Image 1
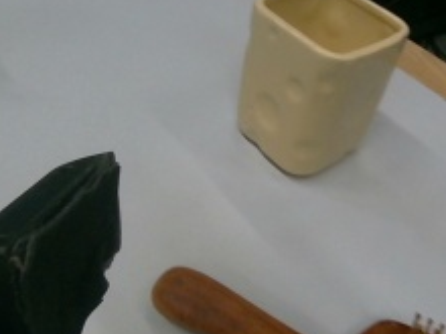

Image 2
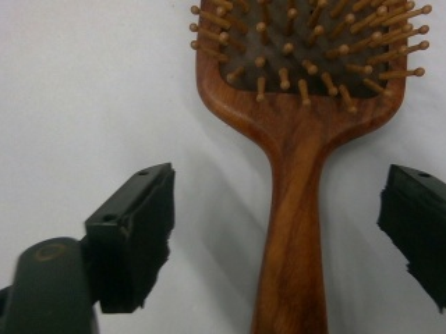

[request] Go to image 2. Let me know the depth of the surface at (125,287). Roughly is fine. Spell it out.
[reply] Sixty-eight millimetres
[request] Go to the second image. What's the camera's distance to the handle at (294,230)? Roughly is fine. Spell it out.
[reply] One hundred six millimetres
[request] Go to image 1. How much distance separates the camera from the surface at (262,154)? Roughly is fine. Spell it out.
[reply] Three hundred thirty-eight millimetres
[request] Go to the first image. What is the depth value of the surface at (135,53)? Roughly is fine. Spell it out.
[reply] Four hundred eleven millimetres
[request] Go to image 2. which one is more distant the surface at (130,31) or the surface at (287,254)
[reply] The surface at (130,31)
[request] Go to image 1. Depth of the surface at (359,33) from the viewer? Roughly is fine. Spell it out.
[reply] Three hundred four millimetres
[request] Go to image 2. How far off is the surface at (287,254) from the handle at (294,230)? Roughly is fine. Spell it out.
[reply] Nine millimetres
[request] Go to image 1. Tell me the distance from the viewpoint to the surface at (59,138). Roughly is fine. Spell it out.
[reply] Three hundred thirty-two millimetres
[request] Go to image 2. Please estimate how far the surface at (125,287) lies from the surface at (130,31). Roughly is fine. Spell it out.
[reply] One hundred ten millimetres
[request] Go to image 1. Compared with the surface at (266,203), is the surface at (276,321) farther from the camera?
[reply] No
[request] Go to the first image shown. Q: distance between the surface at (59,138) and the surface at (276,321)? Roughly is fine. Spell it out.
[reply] Two hundred four millimetres
